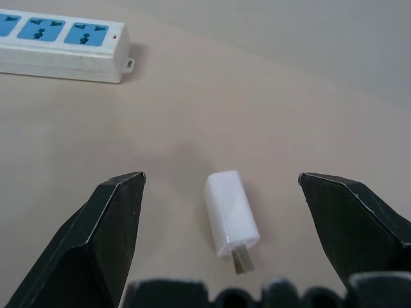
Width-wise, the white charger at (231, 213) comes in at 3.0 centimetres.
Measured along its longest side, the white charger at (231, 213) is about 6.9 centimetres.
The estimated depth of the white charger at (231, 213) from the camera is 16.9 centimetres.
